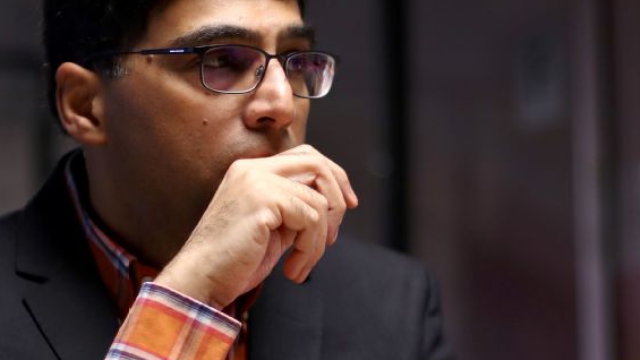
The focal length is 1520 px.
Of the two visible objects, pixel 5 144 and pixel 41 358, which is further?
pixel 5 144

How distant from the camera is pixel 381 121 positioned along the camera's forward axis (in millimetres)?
6103

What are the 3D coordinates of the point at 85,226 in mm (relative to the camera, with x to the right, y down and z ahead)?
(-255, 51, 1649)

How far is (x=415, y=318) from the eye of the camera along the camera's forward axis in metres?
1.70

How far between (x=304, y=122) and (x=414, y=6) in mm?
4086

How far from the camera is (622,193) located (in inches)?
198

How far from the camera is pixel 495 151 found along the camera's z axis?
6.24 meters

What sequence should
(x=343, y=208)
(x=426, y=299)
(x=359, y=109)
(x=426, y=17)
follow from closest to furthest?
(x=343, y=208) → (x=426, y=299) → (x=426, y=17) → (x=359, y=109)

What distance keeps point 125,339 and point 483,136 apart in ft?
16.6

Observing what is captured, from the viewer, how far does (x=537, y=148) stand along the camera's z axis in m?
5.92

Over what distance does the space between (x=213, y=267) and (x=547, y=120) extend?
456cm

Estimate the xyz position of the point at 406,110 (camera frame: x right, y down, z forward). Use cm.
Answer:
(31, -25, 543)

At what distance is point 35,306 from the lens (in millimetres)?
1539

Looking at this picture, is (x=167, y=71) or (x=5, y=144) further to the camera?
(x=5, y=144)

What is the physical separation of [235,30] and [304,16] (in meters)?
0.20

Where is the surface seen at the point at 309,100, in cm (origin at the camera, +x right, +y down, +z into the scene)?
(-1, -8, 159)

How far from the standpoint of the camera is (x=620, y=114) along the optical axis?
4.92m

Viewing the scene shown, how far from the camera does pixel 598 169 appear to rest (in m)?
4.80

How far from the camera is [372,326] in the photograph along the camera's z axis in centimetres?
167

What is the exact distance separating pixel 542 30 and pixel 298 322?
167 inches

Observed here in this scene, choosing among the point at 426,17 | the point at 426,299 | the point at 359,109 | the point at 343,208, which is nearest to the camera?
the point at 343,208

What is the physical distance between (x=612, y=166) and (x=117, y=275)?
3.40 m

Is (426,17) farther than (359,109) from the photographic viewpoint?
No
